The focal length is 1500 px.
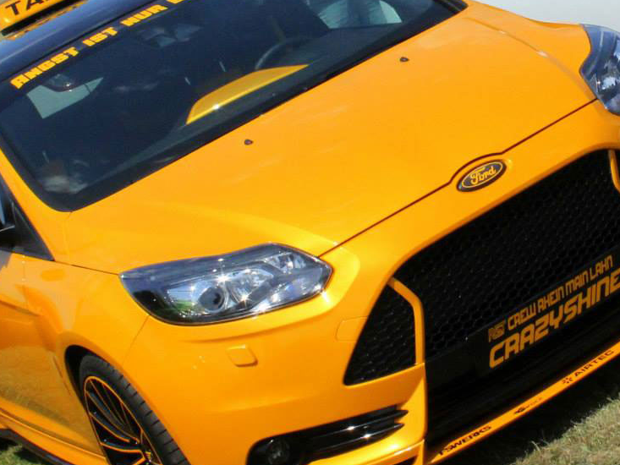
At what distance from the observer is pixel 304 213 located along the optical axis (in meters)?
4.52

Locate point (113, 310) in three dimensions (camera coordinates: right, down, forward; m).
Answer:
(-0.59, 0.23, 4.71)

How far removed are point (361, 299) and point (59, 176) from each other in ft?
4.69

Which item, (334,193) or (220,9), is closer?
(334,193)

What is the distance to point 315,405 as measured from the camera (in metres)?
4.44

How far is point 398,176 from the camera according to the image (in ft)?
14.9

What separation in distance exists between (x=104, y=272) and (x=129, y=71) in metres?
1.11

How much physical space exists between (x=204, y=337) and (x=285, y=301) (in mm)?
270

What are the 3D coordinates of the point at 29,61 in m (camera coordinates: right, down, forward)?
(-1.08, -0.66, 5.88)

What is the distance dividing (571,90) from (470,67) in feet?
1.29

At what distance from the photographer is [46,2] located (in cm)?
698

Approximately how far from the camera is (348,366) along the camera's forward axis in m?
4.38

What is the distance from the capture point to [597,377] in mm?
5064

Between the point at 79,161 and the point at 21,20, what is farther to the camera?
the point at 21,20

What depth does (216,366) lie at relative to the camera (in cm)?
447

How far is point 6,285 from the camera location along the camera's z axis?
5358 mm

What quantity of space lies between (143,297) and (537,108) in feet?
4.45

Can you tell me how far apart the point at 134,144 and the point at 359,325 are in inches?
52.8

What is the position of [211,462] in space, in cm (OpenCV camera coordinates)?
(-29, 69, 463)

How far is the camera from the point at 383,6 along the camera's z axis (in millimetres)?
5808

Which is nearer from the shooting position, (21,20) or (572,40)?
(572,40)
